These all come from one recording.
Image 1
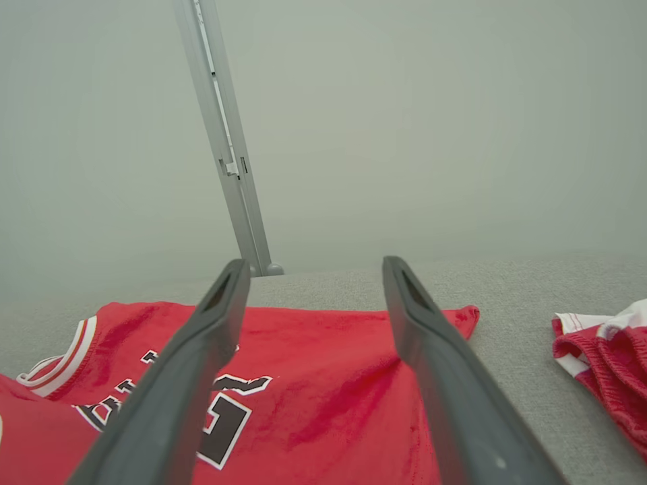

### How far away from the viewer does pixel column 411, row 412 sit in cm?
23.6 centimeters

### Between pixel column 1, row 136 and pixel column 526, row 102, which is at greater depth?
Pixel column 1, row 136

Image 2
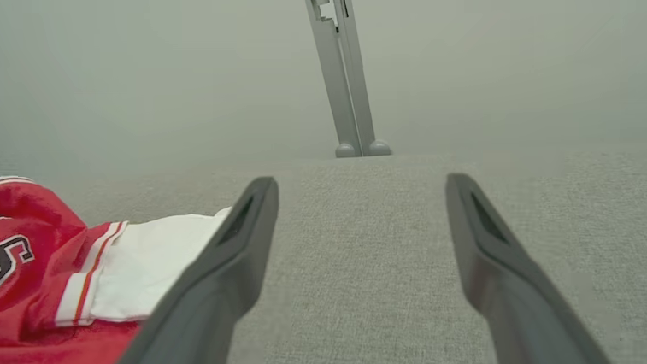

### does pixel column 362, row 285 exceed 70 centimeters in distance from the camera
No

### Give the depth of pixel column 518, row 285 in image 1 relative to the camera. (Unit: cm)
38.8 centimeters

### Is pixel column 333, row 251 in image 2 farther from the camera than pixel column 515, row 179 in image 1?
No

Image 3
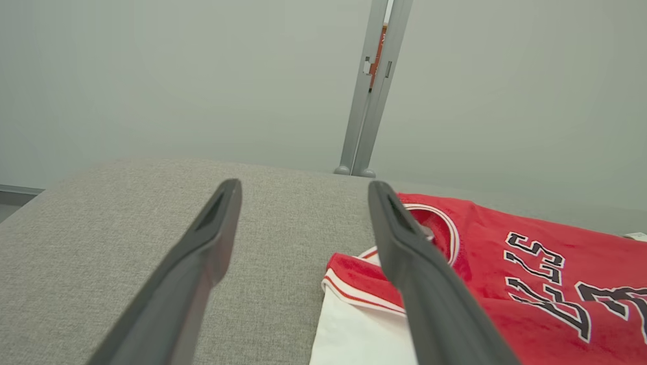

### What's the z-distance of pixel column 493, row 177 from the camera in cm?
84.8 centimeters

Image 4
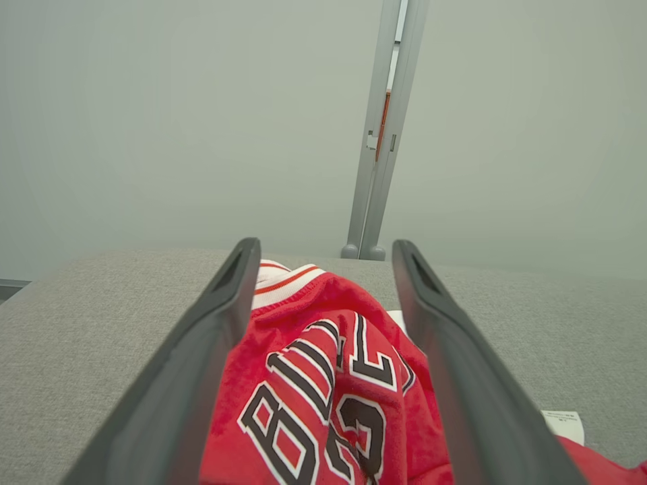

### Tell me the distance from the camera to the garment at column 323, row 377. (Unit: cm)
17.8 centimeters

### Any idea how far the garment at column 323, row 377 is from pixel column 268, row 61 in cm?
60.2 centimeters

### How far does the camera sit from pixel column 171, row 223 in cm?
73.7 centimeters

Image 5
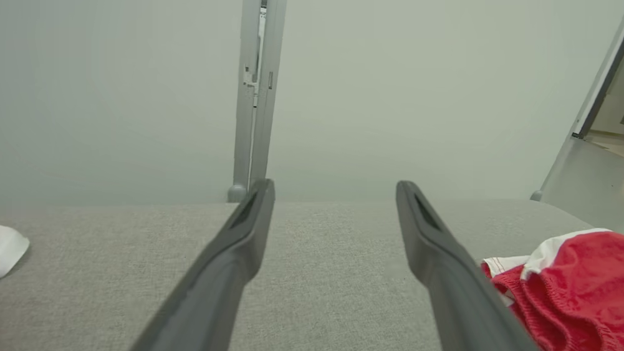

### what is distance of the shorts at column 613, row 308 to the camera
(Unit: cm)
23.8 centimeters

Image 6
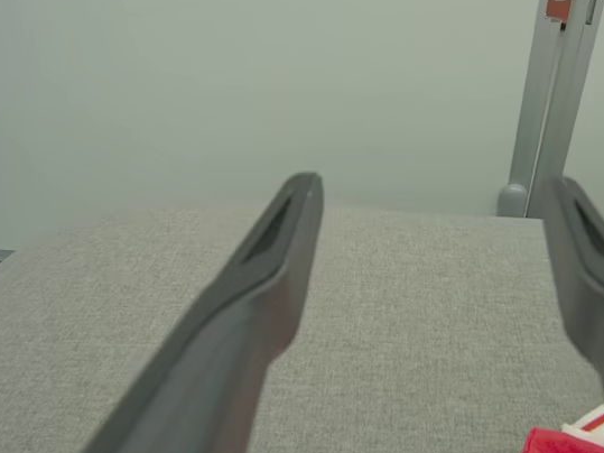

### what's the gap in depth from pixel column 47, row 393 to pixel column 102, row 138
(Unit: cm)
47.5 centimeters

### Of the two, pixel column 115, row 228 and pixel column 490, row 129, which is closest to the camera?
Pixel column 115, row 228

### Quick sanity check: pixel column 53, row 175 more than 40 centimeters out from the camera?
Yes

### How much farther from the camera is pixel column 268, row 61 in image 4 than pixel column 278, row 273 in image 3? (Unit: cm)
32.5 centimeters

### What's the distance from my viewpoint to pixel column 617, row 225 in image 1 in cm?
71.0 centimeters

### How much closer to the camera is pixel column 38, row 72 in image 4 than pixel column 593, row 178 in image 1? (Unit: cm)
9.4 centimeters

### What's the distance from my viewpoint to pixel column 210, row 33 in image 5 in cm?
57.2 centimeters

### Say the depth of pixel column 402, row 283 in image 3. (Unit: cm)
8.4 centimeters

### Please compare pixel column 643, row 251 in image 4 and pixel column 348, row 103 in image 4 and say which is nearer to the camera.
Pixel column 348, row 103 in image 4

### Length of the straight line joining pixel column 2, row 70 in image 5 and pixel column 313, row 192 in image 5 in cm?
63.5 centimeters

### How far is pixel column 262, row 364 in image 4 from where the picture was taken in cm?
19.7 centimeters

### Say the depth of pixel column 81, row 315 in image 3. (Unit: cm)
21.5 centimeters

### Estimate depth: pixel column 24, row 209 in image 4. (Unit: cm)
70.1 centimeters

